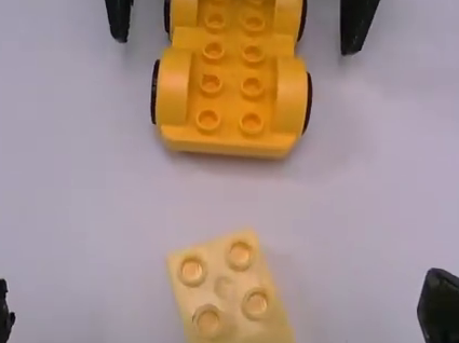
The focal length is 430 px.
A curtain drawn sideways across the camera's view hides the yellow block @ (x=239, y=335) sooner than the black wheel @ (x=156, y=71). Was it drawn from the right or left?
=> right
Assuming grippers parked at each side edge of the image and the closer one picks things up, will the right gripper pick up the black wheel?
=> no
